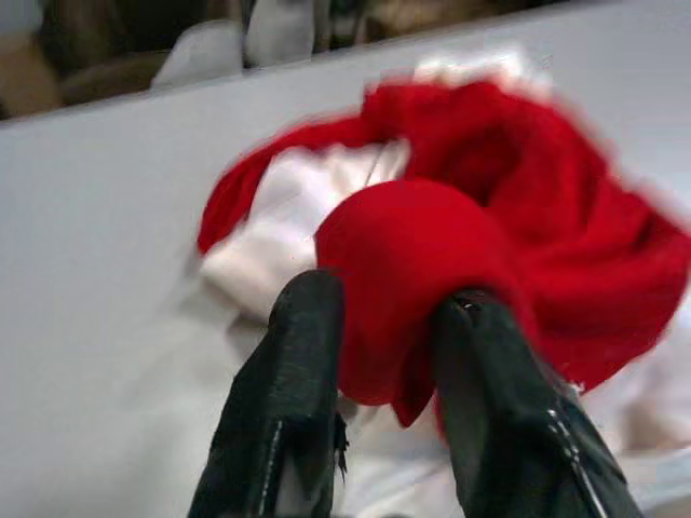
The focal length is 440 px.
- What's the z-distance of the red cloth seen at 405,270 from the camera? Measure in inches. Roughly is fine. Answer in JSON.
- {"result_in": 4}
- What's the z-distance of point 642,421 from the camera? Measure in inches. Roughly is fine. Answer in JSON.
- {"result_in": 7}
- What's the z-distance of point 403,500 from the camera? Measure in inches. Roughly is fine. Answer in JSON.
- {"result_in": 7}
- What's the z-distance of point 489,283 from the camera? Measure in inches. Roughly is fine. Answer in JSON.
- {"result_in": 3}
